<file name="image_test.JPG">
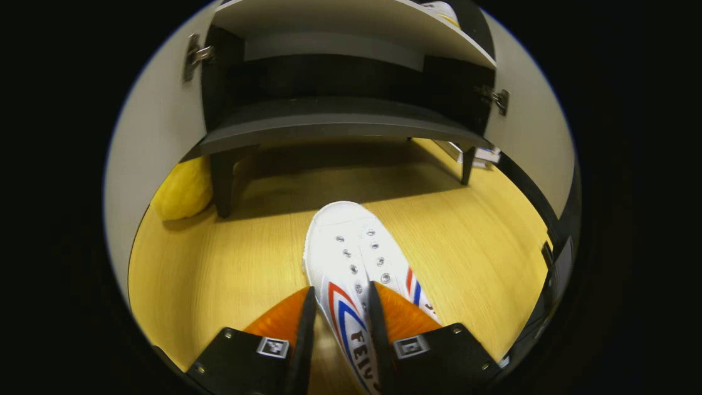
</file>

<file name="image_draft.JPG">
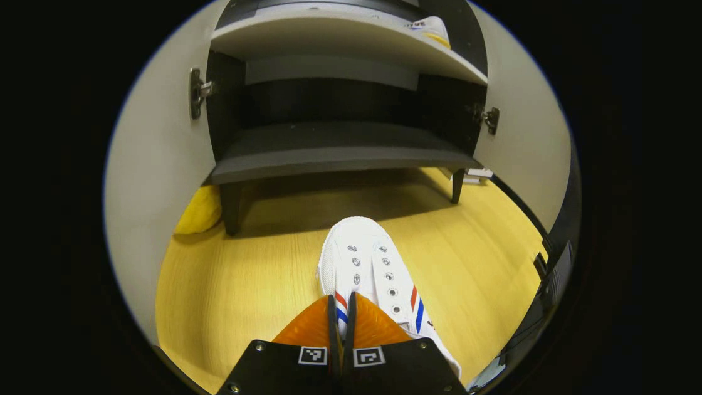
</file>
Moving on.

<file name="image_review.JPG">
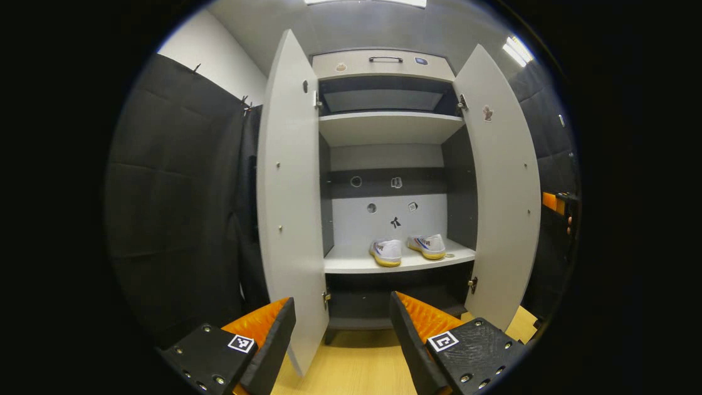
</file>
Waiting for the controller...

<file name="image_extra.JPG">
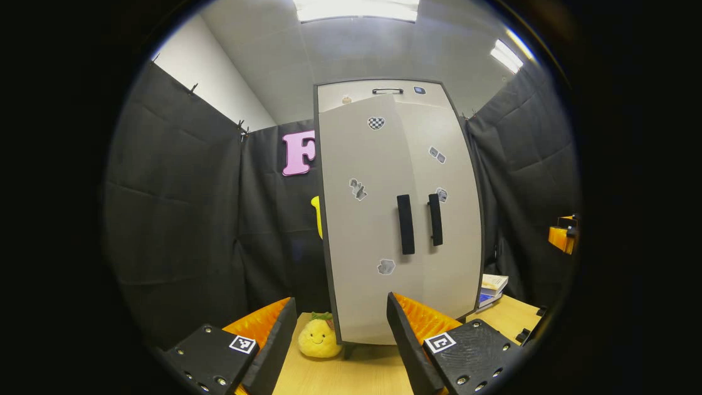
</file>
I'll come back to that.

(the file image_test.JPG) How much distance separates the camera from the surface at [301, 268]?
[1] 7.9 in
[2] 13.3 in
1
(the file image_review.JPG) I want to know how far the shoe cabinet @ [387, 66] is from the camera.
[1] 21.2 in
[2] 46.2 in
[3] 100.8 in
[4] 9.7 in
1
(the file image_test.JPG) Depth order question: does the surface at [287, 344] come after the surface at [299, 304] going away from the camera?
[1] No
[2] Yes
1
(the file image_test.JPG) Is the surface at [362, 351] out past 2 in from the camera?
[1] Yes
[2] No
1
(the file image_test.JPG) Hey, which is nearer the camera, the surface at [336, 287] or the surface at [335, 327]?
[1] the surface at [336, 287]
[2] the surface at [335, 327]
2
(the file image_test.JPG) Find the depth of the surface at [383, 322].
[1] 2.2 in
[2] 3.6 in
2
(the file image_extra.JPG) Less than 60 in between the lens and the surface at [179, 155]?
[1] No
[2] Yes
2
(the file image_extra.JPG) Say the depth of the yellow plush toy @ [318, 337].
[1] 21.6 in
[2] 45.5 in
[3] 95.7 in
1
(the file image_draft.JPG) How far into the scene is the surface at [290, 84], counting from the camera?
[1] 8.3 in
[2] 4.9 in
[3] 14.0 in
3
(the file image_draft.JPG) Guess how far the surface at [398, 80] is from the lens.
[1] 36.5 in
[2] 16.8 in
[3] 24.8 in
2
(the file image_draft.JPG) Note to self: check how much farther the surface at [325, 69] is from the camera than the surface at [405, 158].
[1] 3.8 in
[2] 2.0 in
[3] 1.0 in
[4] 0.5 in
1
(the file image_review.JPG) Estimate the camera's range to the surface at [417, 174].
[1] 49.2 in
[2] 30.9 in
2
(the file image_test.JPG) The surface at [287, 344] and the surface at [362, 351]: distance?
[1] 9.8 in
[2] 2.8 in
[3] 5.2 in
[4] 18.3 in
2
